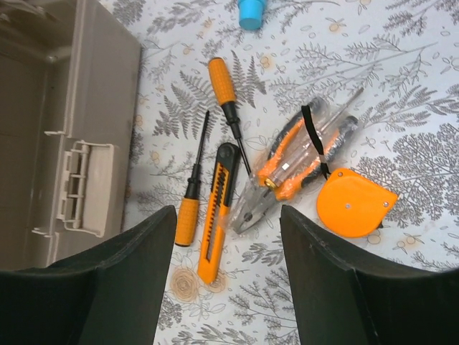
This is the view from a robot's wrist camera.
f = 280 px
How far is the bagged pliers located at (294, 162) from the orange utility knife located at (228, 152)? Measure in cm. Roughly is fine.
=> Roughly 7 cm.
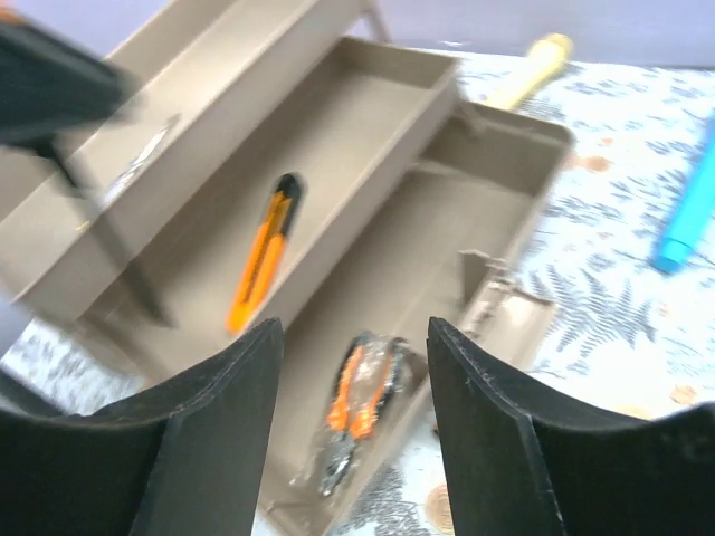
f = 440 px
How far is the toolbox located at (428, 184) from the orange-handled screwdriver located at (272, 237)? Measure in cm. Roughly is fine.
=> Roughly 25 cm.
